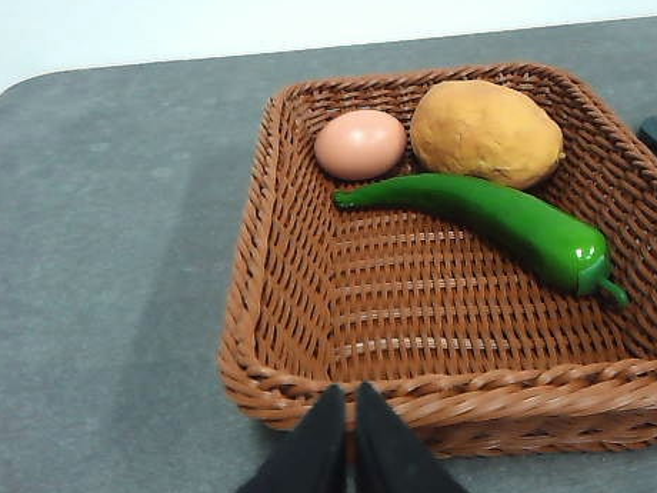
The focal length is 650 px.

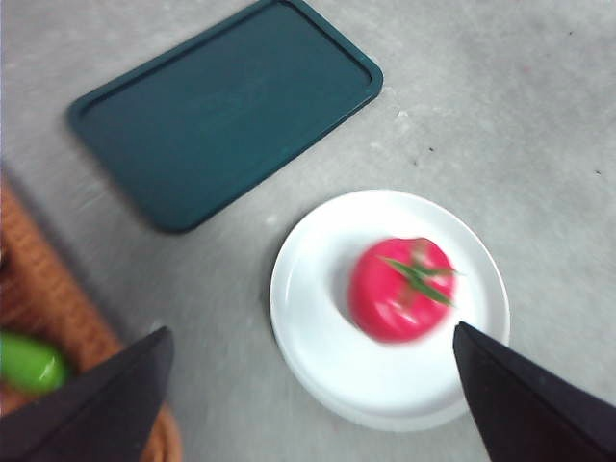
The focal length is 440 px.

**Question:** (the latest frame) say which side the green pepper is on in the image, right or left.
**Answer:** left

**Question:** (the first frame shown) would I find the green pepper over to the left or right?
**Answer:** right

